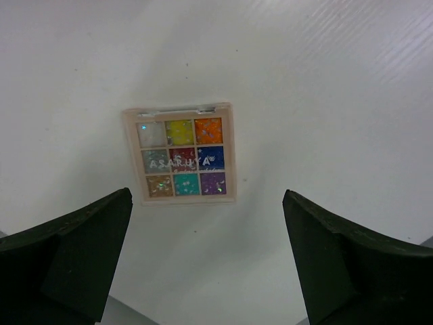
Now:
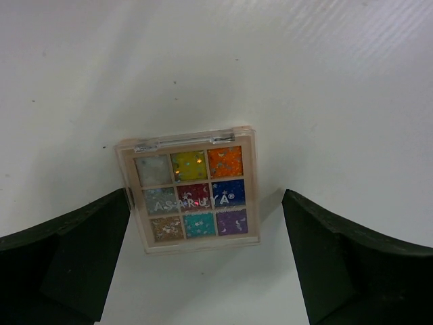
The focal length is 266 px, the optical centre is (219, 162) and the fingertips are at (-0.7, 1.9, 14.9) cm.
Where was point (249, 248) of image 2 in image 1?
[227, 207]
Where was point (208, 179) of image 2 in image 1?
[194, 144]
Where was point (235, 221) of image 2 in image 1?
[216, 182]
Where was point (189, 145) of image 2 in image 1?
[179, 114]
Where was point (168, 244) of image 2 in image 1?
[160, 199]
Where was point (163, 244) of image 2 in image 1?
[156, 199]
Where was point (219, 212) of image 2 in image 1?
[202, 173]
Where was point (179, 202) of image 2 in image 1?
[170, 162]
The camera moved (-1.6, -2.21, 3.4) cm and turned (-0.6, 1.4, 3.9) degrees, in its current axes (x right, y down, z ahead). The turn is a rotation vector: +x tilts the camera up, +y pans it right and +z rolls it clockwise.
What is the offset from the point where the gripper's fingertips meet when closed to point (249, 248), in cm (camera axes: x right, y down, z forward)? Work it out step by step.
Same point in image 1: (227, 207)
Lens distortion: small
Corrected for the turn = (227, 207) rotated by (0.6, -1.4, -3.9) degrees = (223, 204)
Disparity in y = 204 - 248 = -44 px
Pixels from centre = 204 - 162 = 42 px
Depth = (focal length · move down - pixels from centre · move ahead) / disparity = (266 · (-2.21) - 42 · 3.4) / (-44) = (-587.86 - 142.8) / (-44) = -730.66 / (-44) = 16.6 cm
Right of the camera = (x - centre x) · depth / focal length = (249 - 219) · 16.6 / 266 = 1.9 cm
Down from the camera = (y - centre y) · depth / focal length = (248 - 162) · 16.6 / 266 = 5.4 cm
Offset = (right, down, depth) - fingertips = (1.9, 5.4, 16.6) - (-0.7, 1.9, 14.9) = (2.6, 3.5, 1.7) cm
Between the fingers? no
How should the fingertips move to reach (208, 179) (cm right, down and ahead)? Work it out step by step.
Same point in image 1: (194, 144)
Lens distortion: small
Corrected for the turn = (194, 144) rotated by (0.6, -1.4, -3.9) degrees = (186, 143)
Disparity in y = 143 - 179 = -36 px
Pixels from centre = 143 - 162 = -19 px
Depth = (focal length · move down - pixels from centre · move ahead) / disparity = (266 · (-2.21) - (-19) · 3.4) / (-36) = (-587.86 - (-64.6)) / (-36) = -523.26 / (-36) = 14.5 cm
Right of the camera = (x - centre x) · depth / focal length = (208 - 219) · 14.5 / 266 = -0.6 cm
Down from the camera = (y - centre y) · depth / focal length = (179 - 162) · 14.5 / 266 = 0.9 cm
Offset = (right, down, depth) - fingertips = (-0.6, 0.9, 14.5) - (-0.7, 1.9, 14.9) = (0.1, -1.0, -0.4) cm
Between the fingers? yes
